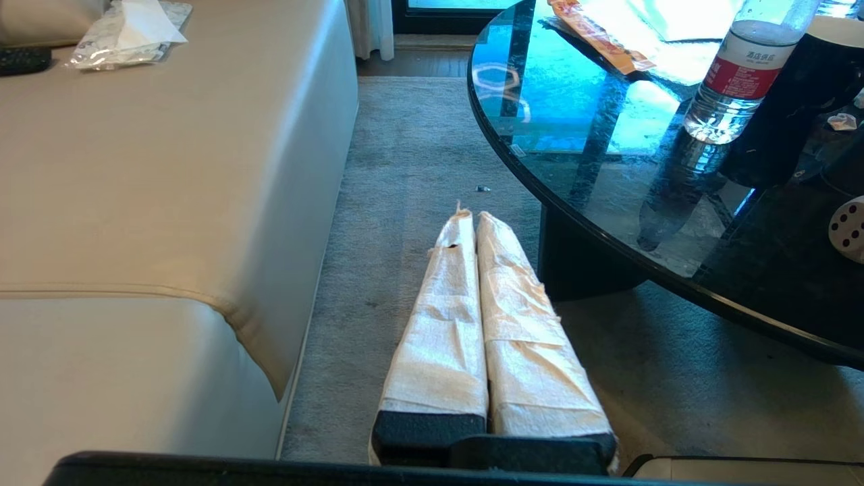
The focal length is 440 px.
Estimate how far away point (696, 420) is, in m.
0.742
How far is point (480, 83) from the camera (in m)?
0.633
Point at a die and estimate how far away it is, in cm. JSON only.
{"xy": [847, 220], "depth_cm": 39.6}
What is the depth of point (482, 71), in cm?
65.7
